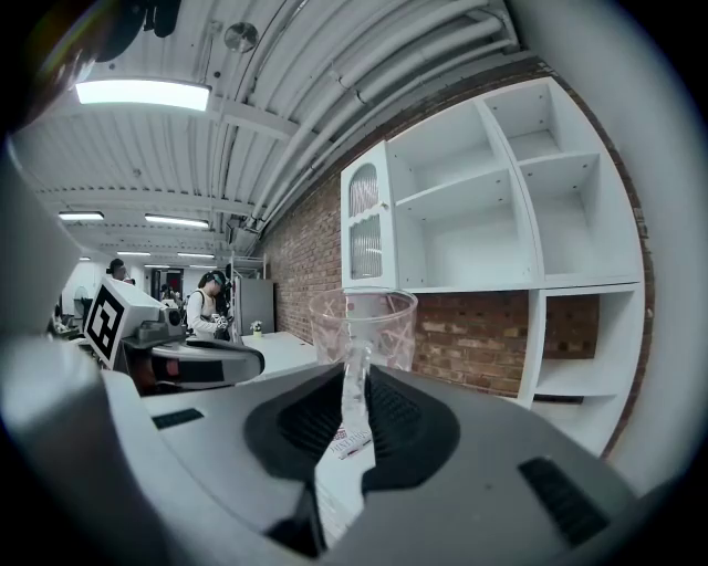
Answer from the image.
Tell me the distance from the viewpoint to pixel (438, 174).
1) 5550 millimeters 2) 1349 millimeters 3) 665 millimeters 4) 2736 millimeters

3

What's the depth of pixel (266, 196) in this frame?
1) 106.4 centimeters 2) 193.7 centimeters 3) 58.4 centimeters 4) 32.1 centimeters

2

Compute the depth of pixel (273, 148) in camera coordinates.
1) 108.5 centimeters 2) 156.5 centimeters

2

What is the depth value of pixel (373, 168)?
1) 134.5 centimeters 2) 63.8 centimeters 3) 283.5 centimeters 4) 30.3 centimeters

2

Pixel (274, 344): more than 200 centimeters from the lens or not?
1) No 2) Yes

1

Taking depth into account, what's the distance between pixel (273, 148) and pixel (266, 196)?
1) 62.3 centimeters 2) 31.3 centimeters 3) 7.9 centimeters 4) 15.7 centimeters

1

